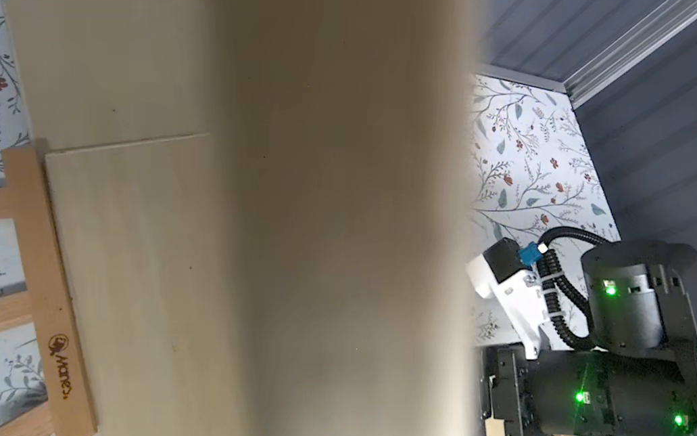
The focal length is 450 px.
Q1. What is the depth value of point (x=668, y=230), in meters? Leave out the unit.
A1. 0.674

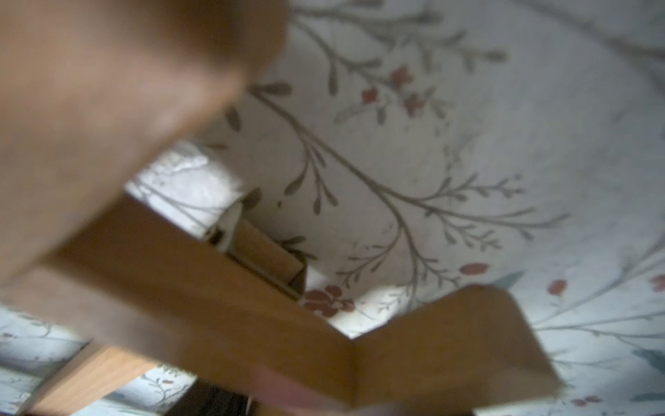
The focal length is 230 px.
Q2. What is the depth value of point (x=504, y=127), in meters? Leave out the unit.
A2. 0.048

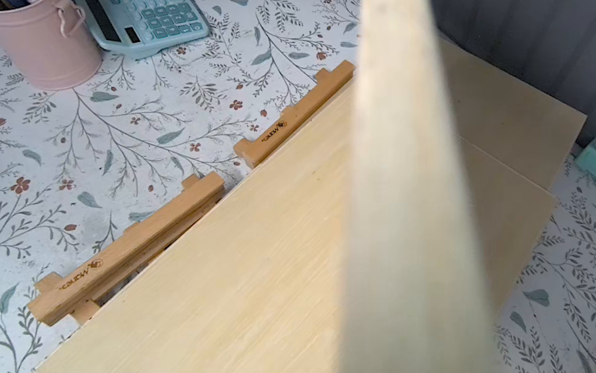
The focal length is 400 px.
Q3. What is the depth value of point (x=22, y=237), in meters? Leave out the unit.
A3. 0.506

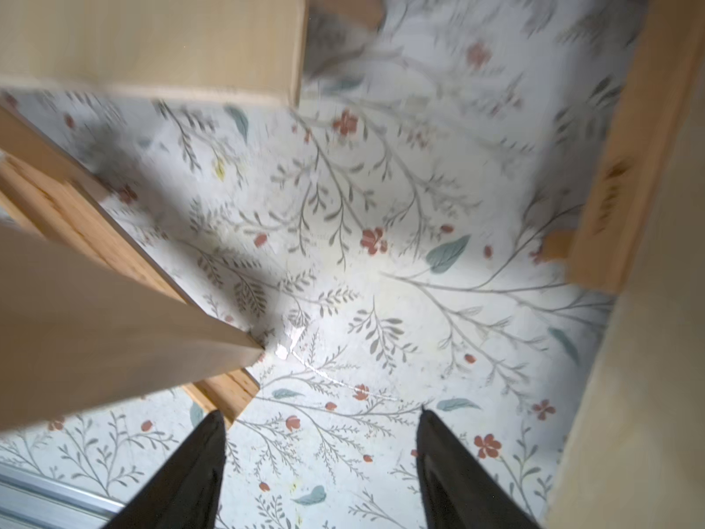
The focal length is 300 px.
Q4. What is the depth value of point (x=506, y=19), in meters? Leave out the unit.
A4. 0.189

